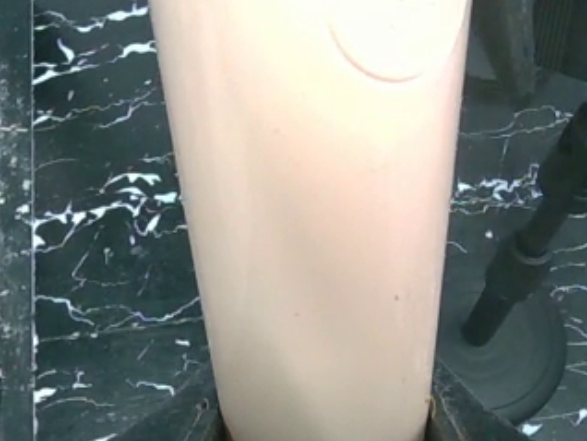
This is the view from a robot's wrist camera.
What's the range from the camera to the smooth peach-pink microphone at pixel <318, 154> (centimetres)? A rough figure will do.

7

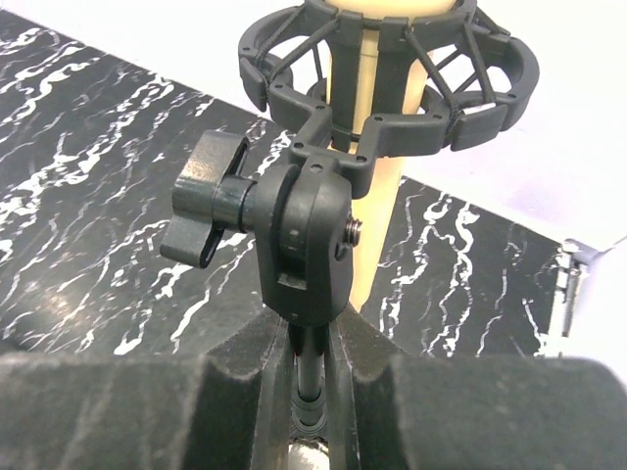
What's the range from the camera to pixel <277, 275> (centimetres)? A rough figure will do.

9

